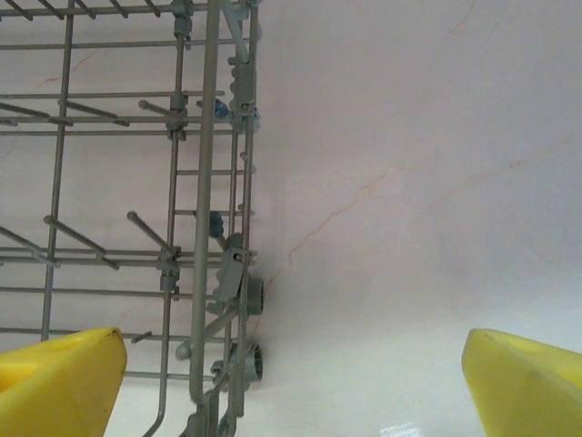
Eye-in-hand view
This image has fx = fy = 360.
distance camera the spot at x=114, y=132
(in millimeters) Return JSON. Answer: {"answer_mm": 282}
Tell me the distance between the camera and the spot at x=346, y=270. (in millimeters) Return JSON. Answer: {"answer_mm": 272}
The spot at x=24, y=83: less than 590 mm from camera? Return JSON. Answer: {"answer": true}
